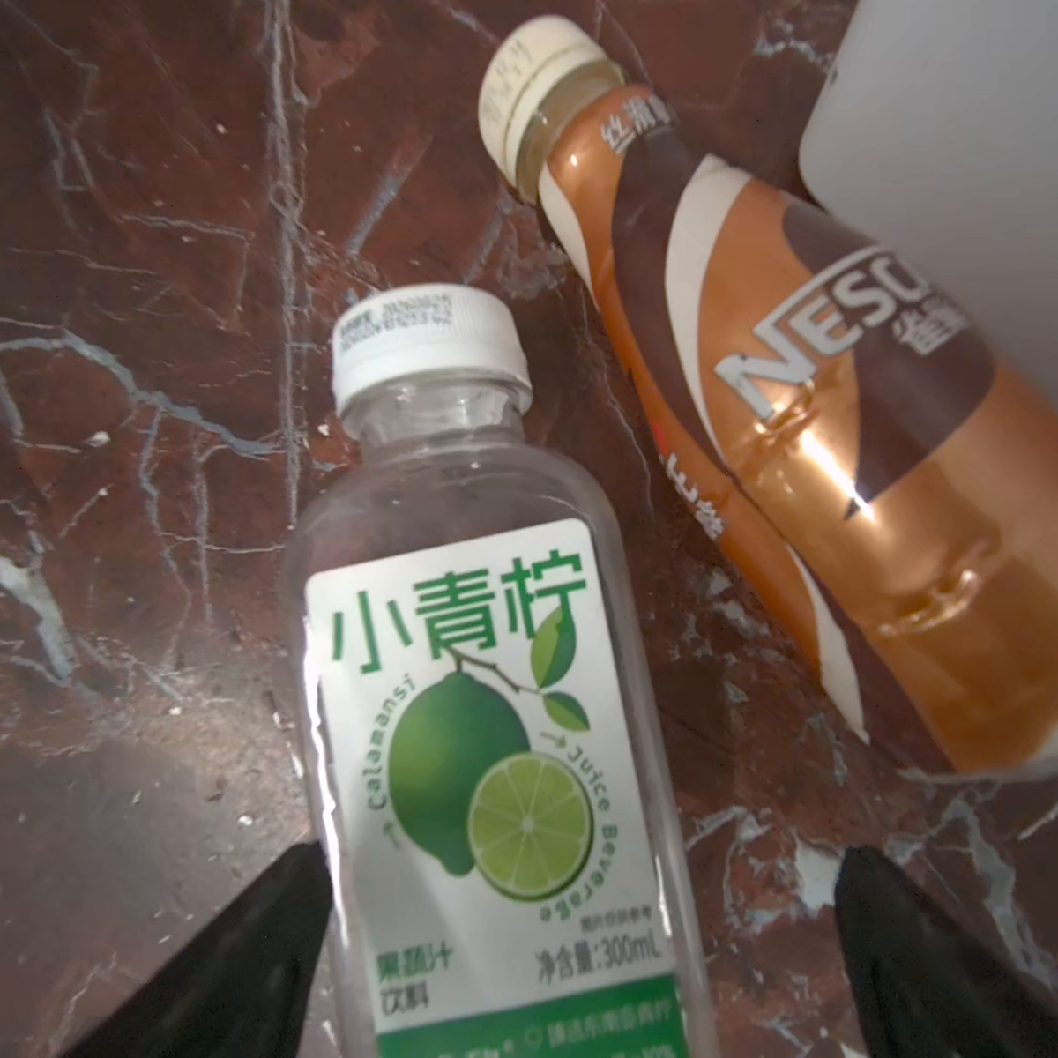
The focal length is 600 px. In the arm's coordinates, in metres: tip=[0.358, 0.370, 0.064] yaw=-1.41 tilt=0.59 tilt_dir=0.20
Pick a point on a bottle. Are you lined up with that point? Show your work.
Bottle: at (517, 938)
Going straight down, the gripper lands at: (568, 852)
Offset right in the picture ≈ -0.009 m
Offset up in the picture ≈ -0.014 m
Picture right, in the arm's axes = (cos(yaw), sin(yaw)) = (cos(-1.41), sin(-1.41)) = (0.160, -0.987)
Picture up, in the arm's axes = (-sin(yaw), cos(yaw)) = (0.987, 0.160)
Move = offset right × picture right + offset up × picture up = -0.009 × (0.160, -0.987) + (-0.014) × (0.987, 0.160) = (-0.015, 0.007) m
Target = tip + move = (0.358, 0.370) + (-0.015, 0.007) = (0.343, 0.377) m
Length of the move = √((-0.015)² + 0.007²) = 0.017 m
Lined up (within 0.02 m)? 0.017 < 0.02, so yes
